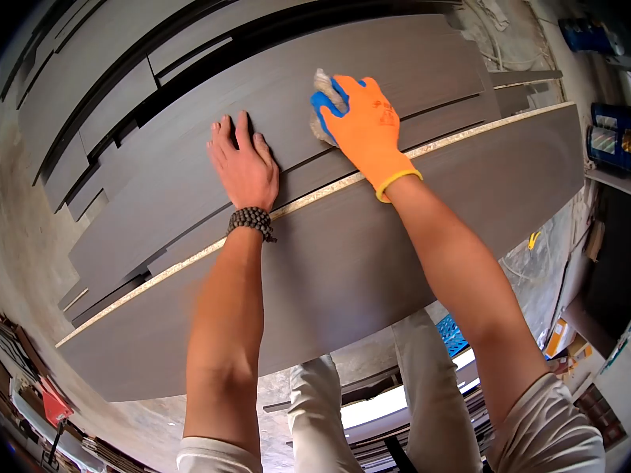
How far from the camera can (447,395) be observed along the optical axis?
0.378 meters

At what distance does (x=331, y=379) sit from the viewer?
60.7 cm

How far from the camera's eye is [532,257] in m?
0.977

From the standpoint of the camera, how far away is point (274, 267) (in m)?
0.502

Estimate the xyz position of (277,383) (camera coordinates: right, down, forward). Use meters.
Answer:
(-0.189, 0.711, 1.011)

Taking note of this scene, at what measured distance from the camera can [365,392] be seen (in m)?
1.080

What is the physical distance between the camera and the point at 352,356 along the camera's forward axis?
1.003 m

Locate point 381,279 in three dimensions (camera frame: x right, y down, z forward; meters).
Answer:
(0.157, 0.101, 0.555)

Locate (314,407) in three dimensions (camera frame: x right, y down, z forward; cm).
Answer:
(-0.6, 40.0, 46.7)

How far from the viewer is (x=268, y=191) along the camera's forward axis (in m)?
0.381

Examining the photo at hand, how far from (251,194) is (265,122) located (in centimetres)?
13.4

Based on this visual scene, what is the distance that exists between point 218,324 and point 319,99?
320 millimetres

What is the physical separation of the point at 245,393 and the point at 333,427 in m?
0.356

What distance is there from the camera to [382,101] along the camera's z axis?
278 millimetres

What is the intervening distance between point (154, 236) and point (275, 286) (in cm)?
28.7

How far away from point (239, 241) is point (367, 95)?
0.857ft

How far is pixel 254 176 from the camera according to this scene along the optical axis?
35.9 cm

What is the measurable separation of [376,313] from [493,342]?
1.384 feet
